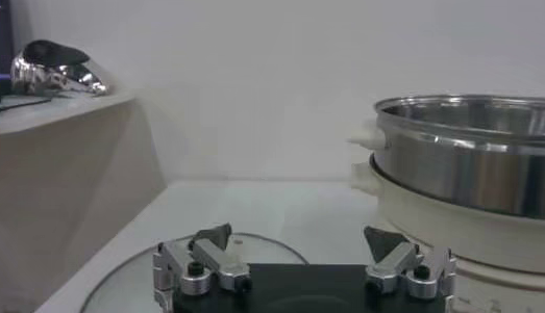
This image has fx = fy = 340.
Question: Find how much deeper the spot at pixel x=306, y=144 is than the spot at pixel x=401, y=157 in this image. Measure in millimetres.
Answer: 414 mm

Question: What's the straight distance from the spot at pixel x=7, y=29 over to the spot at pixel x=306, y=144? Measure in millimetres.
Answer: 690 mm

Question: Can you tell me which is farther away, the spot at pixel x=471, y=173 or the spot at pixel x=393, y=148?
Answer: the spot at pixel x=393, y=148

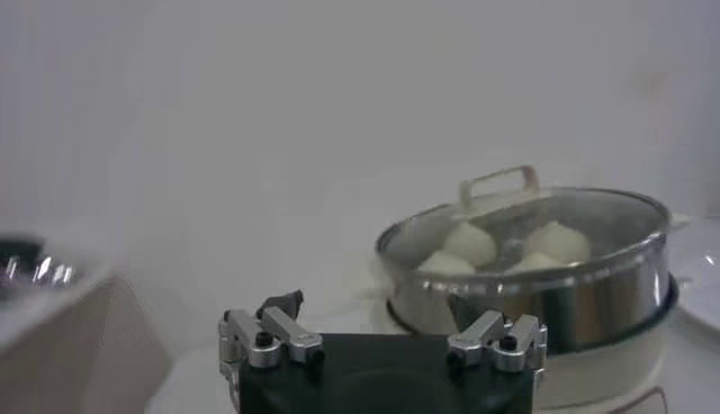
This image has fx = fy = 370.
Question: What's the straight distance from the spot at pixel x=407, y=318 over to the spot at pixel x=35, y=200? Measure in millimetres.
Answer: 733 mm

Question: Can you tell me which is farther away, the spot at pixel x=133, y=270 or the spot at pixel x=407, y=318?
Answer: the spot at pixel x=133, y=270

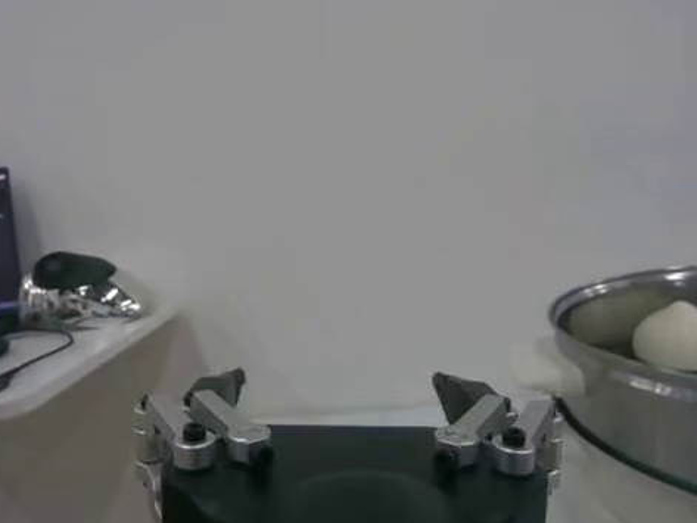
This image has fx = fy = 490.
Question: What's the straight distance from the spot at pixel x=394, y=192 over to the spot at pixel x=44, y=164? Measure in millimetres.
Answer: 569 mm

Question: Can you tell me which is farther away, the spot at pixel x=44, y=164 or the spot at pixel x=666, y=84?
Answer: the spot at pixel x=44, y=164

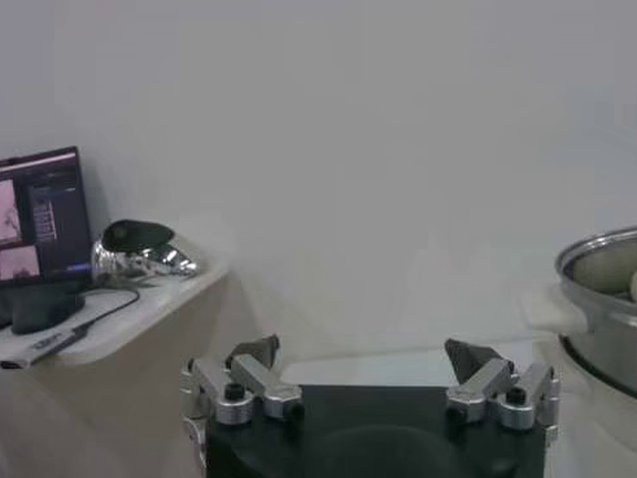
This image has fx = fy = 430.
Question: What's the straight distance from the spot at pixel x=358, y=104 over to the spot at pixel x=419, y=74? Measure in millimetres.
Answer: 108 mm

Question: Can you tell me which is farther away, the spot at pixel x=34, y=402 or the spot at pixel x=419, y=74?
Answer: the spot at pixel x=34, y=402

